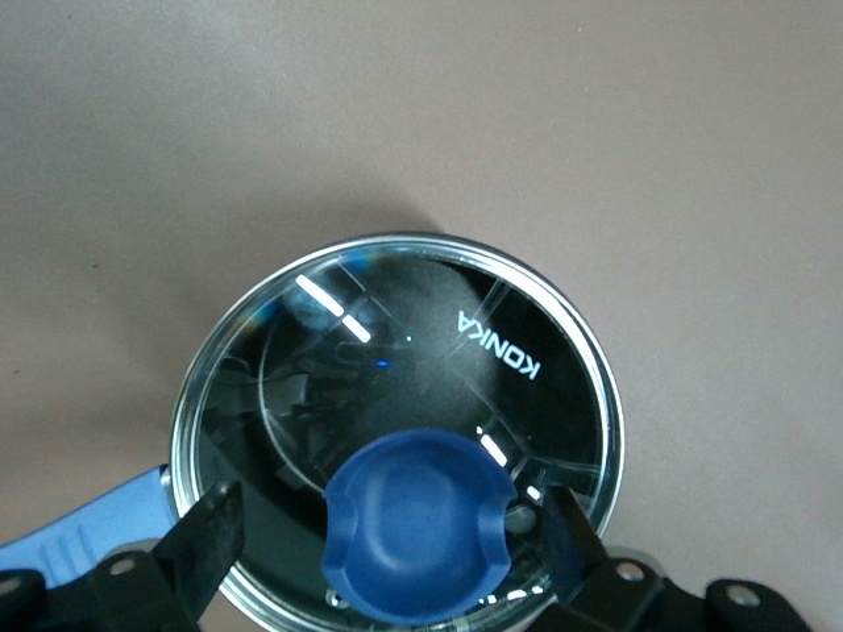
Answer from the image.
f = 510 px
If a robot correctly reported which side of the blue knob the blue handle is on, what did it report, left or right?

left

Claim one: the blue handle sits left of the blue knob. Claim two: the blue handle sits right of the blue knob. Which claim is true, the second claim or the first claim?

the first claim

